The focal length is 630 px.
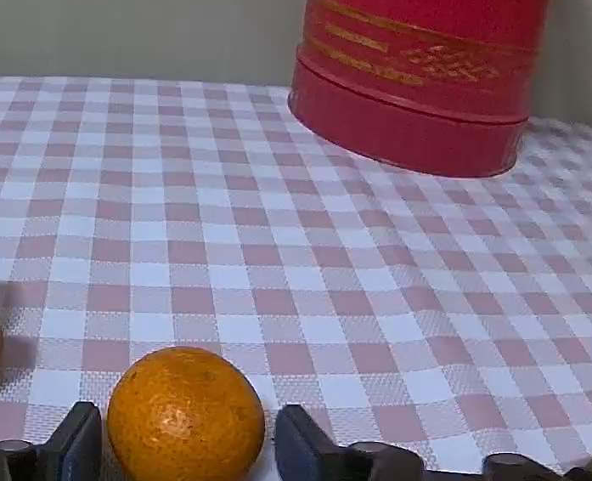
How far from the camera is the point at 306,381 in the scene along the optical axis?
0.194 m

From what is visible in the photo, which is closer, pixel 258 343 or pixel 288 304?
pixel 258 343

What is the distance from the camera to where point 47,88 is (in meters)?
0.361

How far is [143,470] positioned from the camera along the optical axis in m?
0.136

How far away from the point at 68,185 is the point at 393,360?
0.524 feet

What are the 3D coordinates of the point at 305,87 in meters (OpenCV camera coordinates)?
(0.007, -0.089, 0.366)

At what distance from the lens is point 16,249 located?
0.732 feet

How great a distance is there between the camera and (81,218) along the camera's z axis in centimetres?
24.9

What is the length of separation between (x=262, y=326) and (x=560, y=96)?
40.5 centimetres

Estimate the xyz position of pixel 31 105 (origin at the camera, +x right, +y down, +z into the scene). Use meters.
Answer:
(-0.150, -0.079, 0.338)

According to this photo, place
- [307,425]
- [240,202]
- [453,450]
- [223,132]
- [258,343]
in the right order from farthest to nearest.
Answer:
1. [223,132]
2. [240,202]
3. [258,343]
4. [453,450]
5. [307,425]

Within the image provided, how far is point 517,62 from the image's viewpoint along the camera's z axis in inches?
12.97

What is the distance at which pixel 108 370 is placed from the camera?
182 mm

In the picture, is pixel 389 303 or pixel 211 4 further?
pixel 211 4

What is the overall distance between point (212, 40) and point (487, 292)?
0.274 m

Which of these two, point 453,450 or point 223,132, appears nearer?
point 453,450

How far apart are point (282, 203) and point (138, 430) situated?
0.541 ft

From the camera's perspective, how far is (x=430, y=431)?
0.185 metres

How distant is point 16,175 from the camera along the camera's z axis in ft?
0.880

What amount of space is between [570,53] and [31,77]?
1.376ft

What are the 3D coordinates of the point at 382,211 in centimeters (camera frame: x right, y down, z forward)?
(4.1, -1.4, 29.7)

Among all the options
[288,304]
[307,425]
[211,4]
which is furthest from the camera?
[211,4]

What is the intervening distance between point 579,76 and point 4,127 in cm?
44.9
